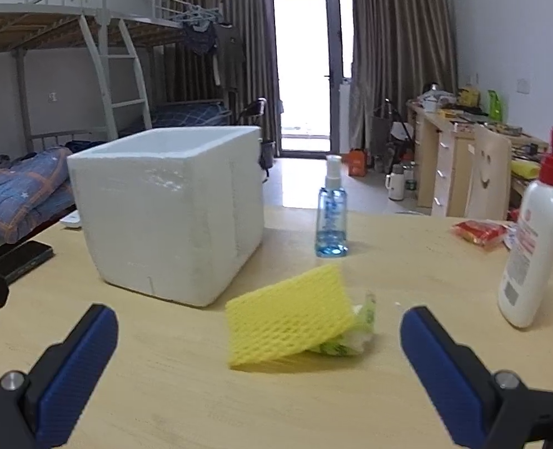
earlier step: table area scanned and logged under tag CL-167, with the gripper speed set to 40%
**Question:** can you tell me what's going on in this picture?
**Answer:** a gripper is over a wooden table with a white foam box, a yellow cloth, a crumpled wrapper and some bottles, in a room with a bunk bed and a desk.

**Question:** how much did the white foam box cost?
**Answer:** can't tell that from a photo

**Question:** How far away does the point at x=161, y=394 sit from the point where this was shot?
**Answer:** 24.0 centimeters.

**Question:** For this image, determine the depth of the point at pixel x=289, y=314.
**Answer:** 27.5 centimeters.

**Question:** Is the red snack packet at pixel x=480, y=232 less than 20 centimeters out from the lens?
**Answer:** No.

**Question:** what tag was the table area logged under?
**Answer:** CL-167

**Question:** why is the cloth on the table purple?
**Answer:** it's not purple, it's yellow

**Question:** Any idea how far the box at pixel x=172, y=214 is from the point at x=43, y=275?
**Answer:** 25.8 centimeters.

